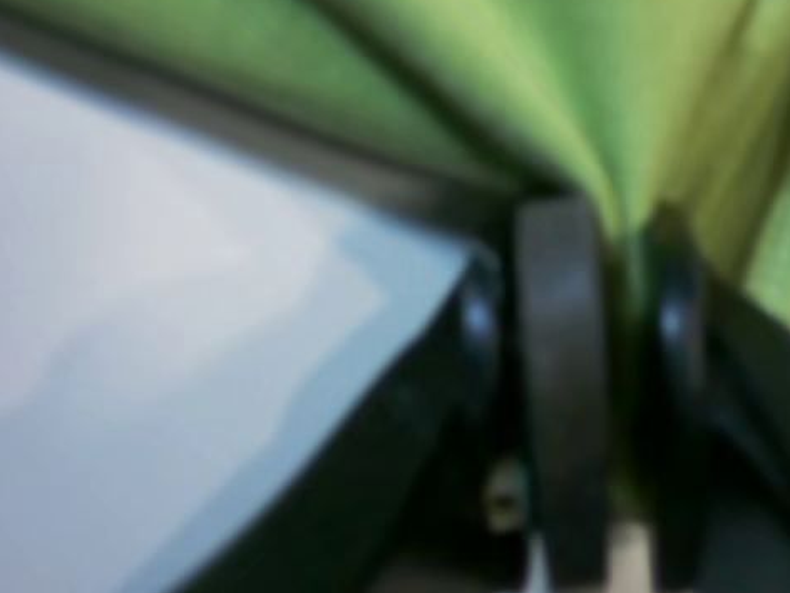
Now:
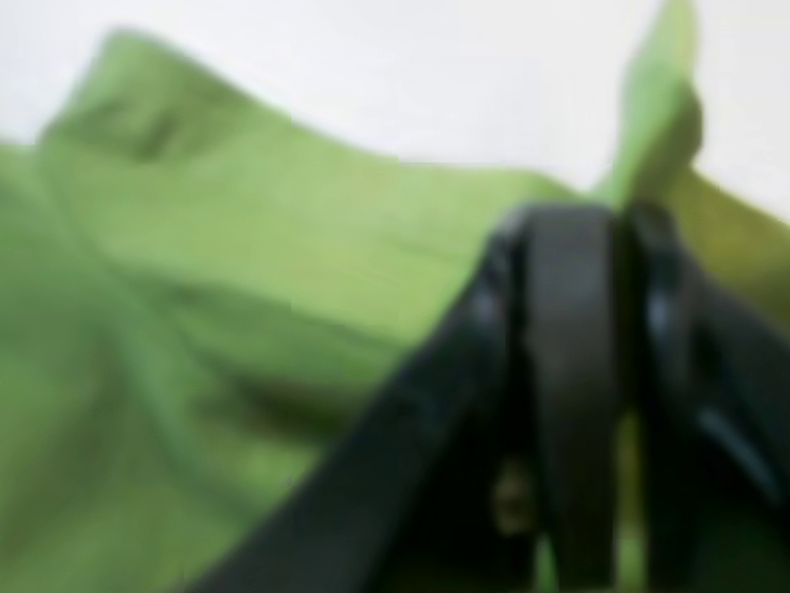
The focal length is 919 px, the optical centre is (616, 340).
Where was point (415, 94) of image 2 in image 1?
out of view
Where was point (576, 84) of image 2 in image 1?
out of view
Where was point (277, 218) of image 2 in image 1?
out of view
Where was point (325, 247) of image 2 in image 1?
out of view
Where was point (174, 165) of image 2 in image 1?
out of view
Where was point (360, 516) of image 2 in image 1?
on the gripper
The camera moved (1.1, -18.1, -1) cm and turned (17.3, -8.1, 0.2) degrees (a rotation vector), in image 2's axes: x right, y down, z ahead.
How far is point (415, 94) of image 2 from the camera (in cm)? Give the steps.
Same point in image 1: out of view, so can't triangulate
Depth: about 16.7 cm
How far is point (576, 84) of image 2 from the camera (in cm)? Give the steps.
Same point in image 1: out of view, so can't triangulate
Depth: about 16.9 cm
